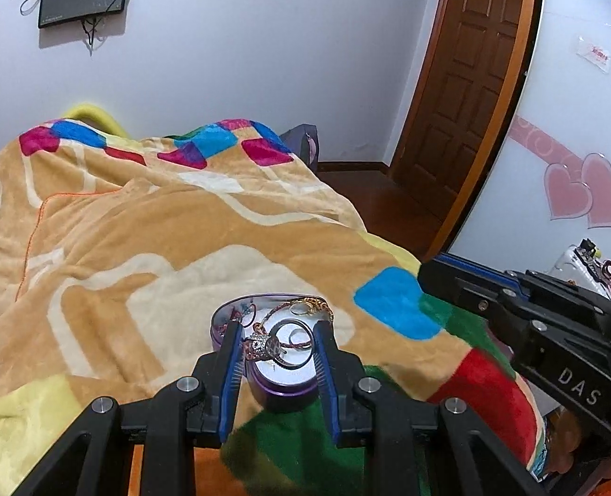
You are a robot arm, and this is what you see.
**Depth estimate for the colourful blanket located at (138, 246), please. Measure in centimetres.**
26.8 cm.

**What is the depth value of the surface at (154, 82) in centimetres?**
103.3 cm.

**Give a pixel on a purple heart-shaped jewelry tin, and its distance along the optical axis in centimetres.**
(279, 389), 17.4 cm

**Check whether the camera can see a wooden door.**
Yes.

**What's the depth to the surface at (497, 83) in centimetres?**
123.8 cm.

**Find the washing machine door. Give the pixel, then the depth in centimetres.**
No washing machine door in this image.

